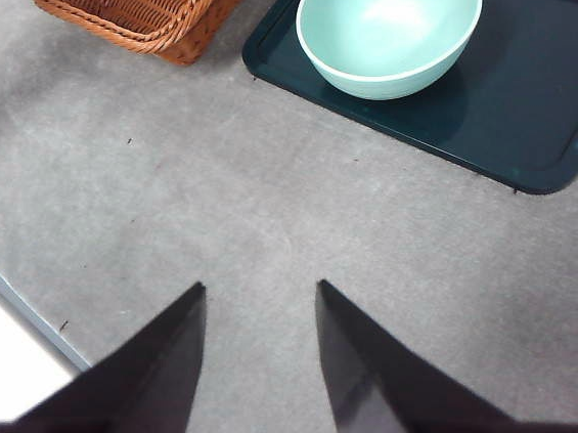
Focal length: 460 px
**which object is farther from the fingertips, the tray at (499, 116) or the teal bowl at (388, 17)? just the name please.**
teal bowl

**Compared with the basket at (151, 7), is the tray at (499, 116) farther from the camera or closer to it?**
closer

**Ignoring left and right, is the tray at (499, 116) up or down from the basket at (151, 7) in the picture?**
down

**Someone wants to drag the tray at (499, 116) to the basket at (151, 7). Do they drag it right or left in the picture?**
left

